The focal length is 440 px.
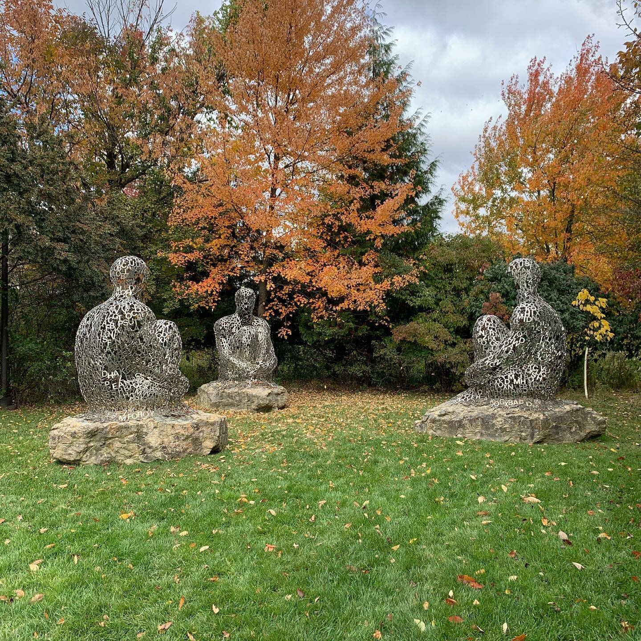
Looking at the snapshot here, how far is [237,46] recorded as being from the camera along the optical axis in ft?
38.9

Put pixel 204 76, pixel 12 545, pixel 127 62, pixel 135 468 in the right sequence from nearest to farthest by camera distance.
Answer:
pixel 12 545 → pixel 135 468 → pixel 204 76 → pixel 127 62

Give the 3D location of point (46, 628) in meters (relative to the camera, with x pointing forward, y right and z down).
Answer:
(2.56, -1.61, 1.81)

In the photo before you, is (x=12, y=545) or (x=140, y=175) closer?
(x=12, y=545)

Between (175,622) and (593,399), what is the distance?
11.0 metres

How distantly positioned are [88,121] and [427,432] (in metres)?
13.6

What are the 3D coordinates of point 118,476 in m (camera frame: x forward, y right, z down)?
(5.21, -2.42, 1.87)

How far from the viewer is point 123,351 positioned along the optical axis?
605 centimetres

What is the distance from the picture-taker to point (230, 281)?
49.2ft

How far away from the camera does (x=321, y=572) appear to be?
125 inches

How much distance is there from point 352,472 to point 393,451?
3.55 ft

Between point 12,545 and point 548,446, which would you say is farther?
point 548,446

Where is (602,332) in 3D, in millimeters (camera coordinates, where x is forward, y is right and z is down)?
(10422, 6760, 293)

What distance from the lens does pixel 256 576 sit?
3.10 m

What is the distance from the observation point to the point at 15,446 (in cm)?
655

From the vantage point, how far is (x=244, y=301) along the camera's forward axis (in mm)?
10531

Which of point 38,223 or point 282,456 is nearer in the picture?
point 282,456

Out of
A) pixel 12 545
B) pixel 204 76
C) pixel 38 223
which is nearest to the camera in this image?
pixel 12 545

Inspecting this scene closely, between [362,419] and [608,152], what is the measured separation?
852 centimetres

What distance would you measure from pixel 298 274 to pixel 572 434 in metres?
7.09

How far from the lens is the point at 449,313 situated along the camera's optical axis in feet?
39.8

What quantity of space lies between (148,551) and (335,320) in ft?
33.9

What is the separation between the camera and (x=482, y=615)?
8.77 feet
